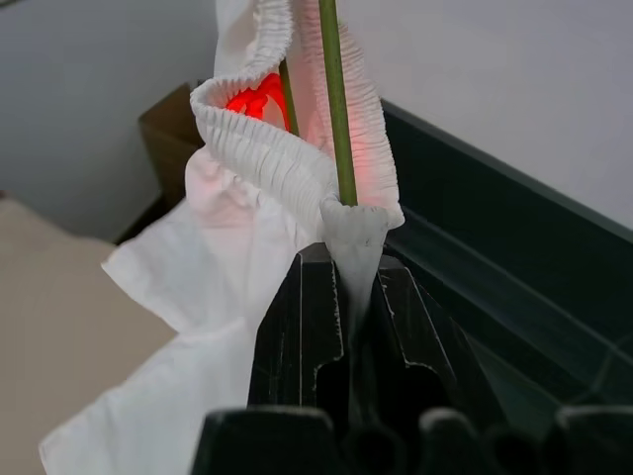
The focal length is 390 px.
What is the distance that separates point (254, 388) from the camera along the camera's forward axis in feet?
0.193

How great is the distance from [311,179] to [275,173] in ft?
0.047

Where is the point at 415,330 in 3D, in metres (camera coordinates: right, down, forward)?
(0.017, 0.015, 0.063)

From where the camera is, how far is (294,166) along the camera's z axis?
107 millimetres

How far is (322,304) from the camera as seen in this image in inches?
2.55

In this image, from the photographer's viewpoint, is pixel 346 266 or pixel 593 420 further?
pixel 346 266

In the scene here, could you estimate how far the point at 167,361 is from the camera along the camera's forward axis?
12.83 inches

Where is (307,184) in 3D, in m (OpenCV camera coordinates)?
(-0.001, -0.013, 0.103)

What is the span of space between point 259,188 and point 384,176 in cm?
3.8

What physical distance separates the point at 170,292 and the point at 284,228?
285mm

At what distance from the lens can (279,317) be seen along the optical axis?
65 millimetres

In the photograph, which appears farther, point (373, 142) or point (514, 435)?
point (373, 142)

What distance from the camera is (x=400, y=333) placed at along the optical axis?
62mm

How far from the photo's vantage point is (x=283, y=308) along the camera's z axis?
66 millimetres

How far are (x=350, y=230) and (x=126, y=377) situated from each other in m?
0.313

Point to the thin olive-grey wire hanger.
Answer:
(334, 100)

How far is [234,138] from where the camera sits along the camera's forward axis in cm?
11.5

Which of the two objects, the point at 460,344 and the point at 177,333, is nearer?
the point at 460,344
